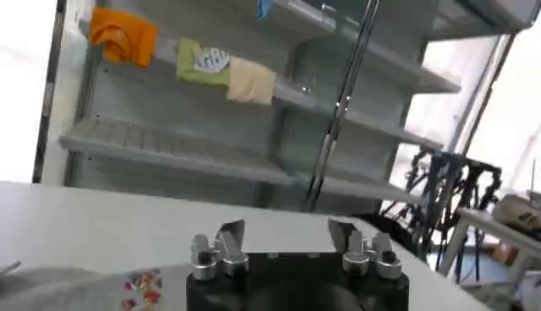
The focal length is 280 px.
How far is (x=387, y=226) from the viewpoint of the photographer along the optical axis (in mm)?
1621

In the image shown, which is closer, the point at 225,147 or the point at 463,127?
the point at 225,147

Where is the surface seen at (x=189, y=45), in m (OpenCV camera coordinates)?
(-0.285, -0.397, 0.968)

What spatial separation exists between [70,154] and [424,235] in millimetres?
2126

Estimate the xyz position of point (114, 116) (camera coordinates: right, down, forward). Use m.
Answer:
(-0.711, -0.194, 1.256)

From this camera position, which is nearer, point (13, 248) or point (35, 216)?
point (13, 248)

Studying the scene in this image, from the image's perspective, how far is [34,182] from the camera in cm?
79.5

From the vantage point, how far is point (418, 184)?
2.061 m

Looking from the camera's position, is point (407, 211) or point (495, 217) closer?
point (495, 217)

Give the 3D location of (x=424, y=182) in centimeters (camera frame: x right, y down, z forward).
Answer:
(112.3, 17.5, 203.1)

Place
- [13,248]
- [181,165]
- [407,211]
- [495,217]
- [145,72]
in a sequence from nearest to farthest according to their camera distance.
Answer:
[13,248] → [181,165] → [145,72] → [495,217] → [407,211]

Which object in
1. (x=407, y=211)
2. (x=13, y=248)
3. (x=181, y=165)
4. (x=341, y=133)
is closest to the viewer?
(x=13, y=248)

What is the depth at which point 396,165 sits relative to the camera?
2.069 meters

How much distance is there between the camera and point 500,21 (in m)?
1.433

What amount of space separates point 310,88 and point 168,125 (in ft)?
2.341

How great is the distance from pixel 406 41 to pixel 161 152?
1566mm

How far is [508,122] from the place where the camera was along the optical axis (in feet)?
9.866

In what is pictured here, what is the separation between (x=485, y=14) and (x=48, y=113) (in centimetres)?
193.1

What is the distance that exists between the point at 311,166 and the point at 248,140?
461 millimetres

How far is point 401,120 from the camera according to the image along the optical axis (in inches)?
76.80

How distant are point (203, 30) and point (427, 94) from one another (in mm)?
1525

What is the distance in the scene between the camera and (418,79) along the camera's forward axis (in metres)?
1.648

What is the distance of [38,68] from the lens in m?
1.080
